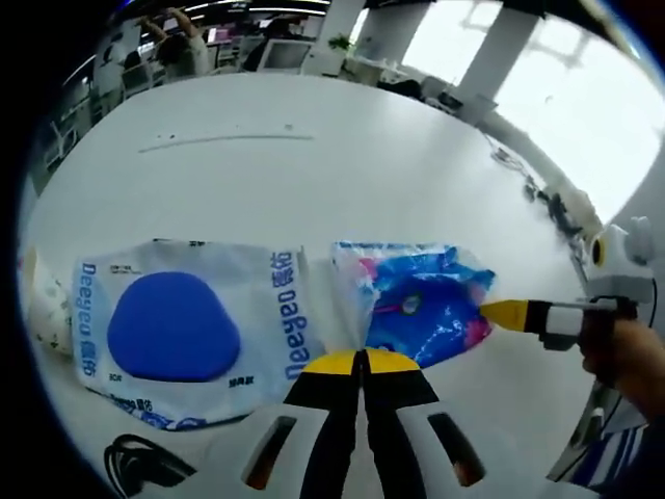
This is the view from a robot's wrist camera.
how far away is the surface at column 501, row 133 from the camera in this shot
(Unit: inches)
63.6
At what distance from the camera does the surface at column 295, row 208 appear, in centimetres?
20.1
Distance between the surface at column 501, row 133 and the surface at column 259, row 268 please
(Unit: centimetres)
249.9
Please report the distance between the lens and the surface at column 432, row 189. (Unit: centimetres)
30.0
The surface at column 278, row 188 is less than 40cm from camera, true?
Yes.
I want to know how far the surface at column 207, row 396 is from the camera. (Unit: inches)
3.5
